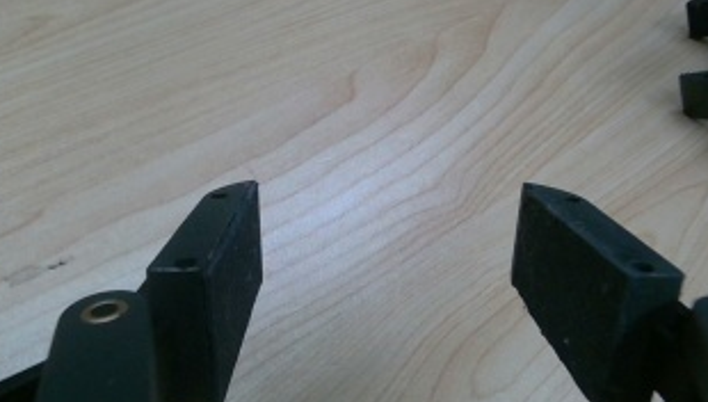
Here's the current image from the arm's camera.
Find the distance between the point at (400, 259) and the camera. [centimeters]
About 17.5 cm.
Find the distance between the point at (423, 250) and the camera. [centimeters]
About 17.8 cm.
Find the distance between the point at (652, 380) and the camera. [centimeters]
About 7.3 cm.
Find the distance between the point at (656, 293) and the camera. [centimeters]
About 7.0 cm.
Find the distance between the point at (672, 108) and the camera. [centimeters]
About 24.7 cm.
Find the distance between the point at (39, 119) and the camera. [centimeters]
About 17.9 cm.
